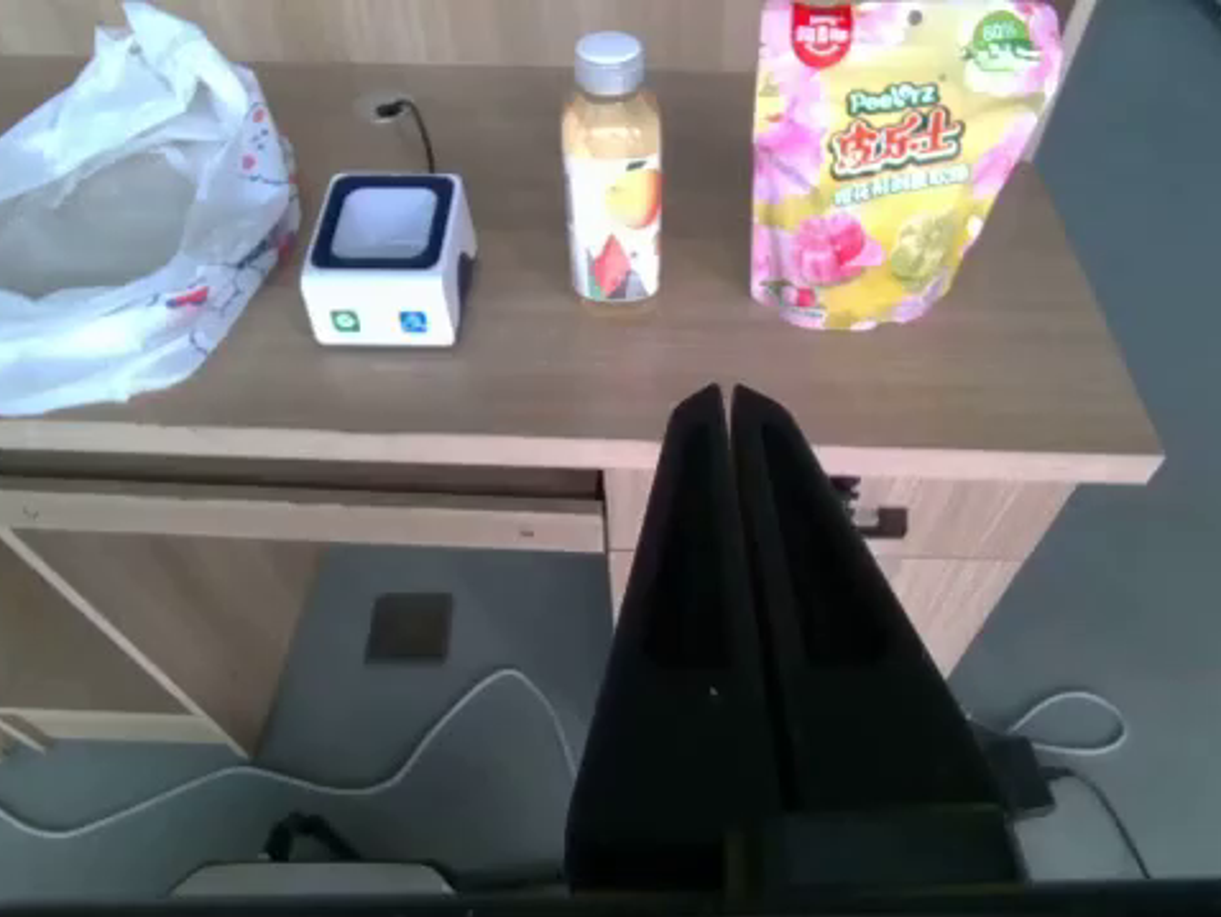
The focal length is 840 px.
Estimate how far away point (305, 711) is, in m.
1.091
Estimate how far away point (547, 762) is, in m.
1.057
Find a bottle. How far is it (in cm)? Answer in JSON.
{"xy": [614, 123], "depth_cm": 49.1}
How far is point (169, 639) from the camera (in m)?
0.901
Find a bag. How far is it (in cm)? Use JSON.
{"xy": [11, 315], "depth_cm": 49.3}
